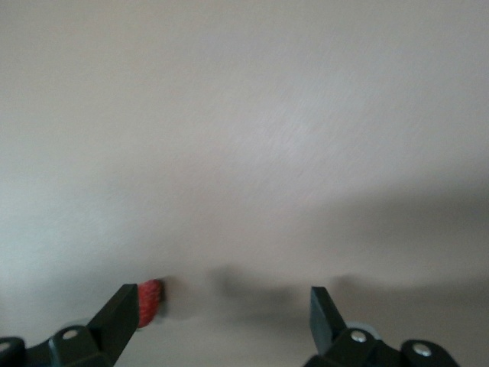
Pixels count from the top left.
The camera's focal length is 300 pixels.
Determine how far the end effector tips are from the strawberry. Around 8.4 cm.
